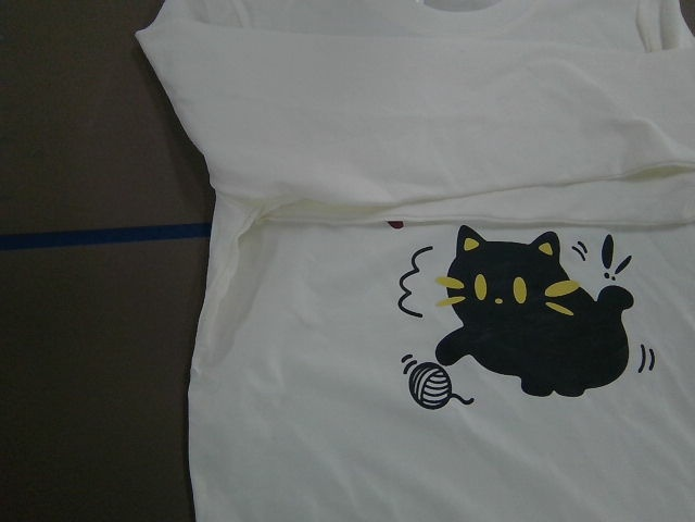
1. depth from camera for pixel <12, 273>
Pixel <12, 273> sits about 31.6 centimetres away.
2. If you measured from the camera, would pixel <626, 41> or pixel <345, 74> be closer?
pixel <345, 74>
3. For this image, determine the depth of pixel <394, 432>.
It's about 33.3 centimetres away.
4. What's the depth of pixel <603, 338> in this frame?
Pixel <603, 338> sits about 37.7 centimetres away.
